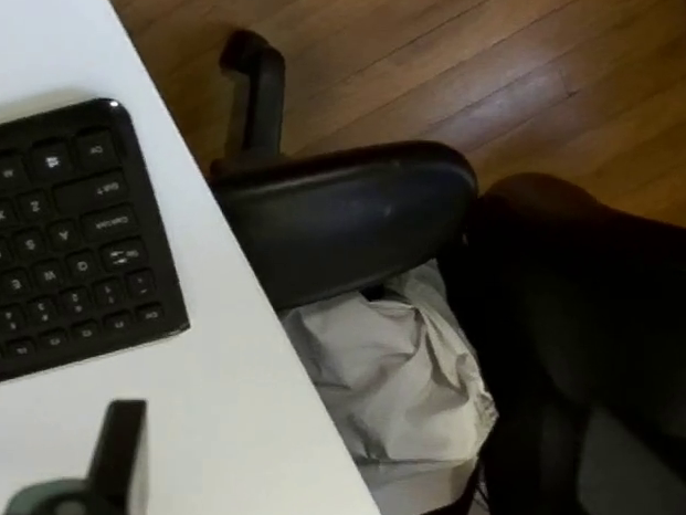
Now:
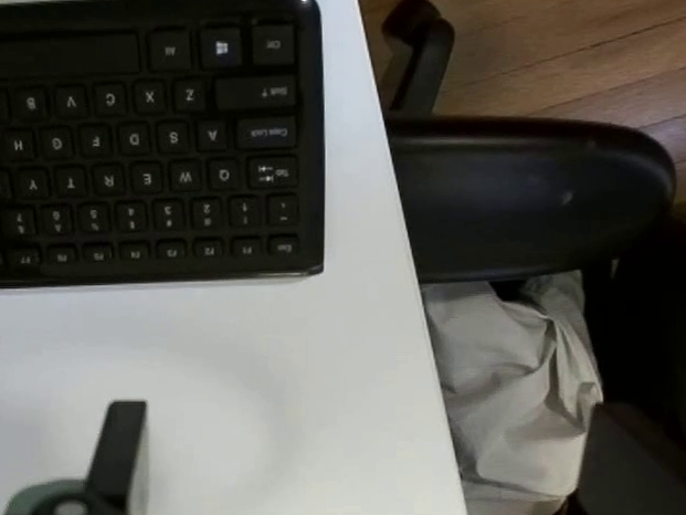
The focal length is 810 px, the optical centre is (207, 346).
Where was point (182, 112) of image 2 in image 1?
[33, 221]
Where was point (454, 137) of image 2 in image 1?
[278, 182]
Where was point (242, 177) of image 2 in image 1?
[99, 264]
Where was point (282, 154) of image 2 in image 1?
[128, 237]
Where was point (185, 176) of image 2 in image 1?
[48, 274]
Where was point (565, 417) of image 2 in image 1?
[451, 389]
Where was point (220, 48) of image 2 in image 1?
[51, 162]
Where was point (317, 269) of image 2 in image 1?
[185, 325]
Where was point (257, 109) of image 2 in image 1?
[97, 205]
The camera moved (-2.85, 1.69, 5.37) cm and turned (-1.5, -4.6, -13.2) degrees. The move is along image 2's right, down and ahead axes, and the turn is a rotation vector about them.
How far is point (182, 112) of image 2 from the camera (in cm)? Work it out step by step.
Match in image 1: (33, 221)
Lens distortion: small
With the camera's turn undone = (33, 221) rotated by (1.5, 4.6, 13.2) degrees = (134, 172)
Parallax in y = 172 - 112 = 60 px
Pixels from centre = 172 - 346 = -174 px
Depth = (focal length * move down - pixels from centre * move ahead) / parallax = (810 * 1.69 - (-174) * 5.37) / 60 = (1368.9 - (-934.38)) / 60 = 2303.28 / 60 = 38.4 cm
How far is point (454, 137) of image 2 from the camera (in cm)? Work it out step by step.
Match in image 1: (278, 182)
Lens distortion: small
With the camera's turn undone = (278, 182) rotated by (1.5, 4.6, 13.2) degrees = (383, 186)
Parallax in x = 383 - 454 = -71 px
Pixels from centre = 383 - 207 = 176 px
Depth = (focal length * move right - pixels from centre * move ahead) / parallax = (810 * (-2.85) - 176 * 5.37) / (-71) = (-2308.5 - 945.12) / (-71) = -3253.62 / (-71) = 45.8 cm
